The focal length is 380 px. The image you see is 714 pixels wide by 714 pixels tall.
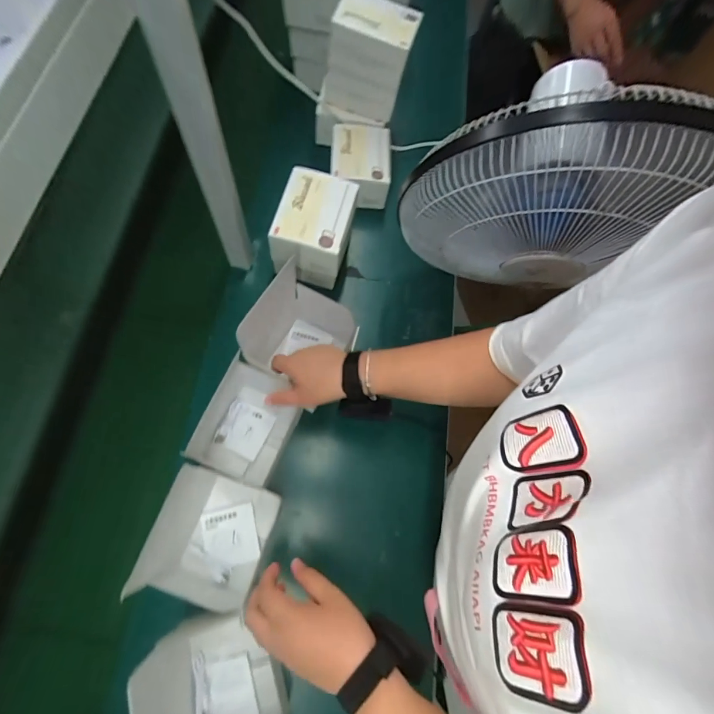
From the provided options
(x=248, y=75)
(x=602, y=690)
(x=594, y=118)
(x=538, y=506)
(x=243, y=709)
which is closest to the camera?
(x=602, y=690)

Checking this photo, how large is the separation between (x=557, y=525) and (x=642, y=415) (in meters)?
0.075

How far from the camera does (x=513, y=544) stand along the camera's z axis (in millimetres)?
232

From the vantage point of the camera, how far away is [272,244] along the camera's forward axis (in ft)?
2.006

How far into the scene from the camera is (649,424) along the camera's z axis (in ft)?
0.656

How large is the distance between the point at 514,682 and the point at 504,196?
16.94 inches

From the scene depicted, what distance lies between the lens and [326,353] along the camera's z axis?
520 mm

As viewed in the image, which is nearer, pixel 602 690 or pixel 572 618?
pixel 602 690

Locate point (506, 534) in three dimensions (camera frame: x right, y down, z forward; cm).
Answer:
(9.6, 11.6, 24.5)

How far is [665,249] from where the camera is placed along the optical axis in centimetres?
25.4

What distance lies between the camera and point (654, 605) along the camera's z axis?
0.158 m

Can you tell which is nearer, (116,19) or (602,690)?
(602,690)

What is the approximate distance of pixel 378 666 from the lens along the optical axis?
327mm

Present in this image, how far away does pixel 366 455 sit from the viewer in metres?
0.733

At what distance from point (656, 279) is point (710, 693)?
21.1cm

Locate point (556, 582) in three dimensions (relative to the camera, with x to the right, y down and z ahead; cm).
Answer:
(10.4, 12.0, 19.9)

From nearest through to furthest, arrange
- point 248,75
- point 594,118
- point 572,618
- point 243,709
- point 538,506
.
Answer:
point 572,618 → point 538,506 → point 594,118 → point 243,709 → point 248,75

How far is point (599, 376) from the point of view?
0.242 meters

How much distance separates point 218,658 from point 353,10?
1.044 metres

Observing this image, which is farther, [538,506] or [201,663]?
[201,663]

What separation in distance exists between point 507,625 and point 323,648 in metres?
0.198

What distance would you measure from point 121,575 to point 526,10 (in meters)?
1.484

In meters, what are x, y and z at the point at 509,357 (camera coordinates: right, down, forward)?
(0.161, 0.002, 0.410)
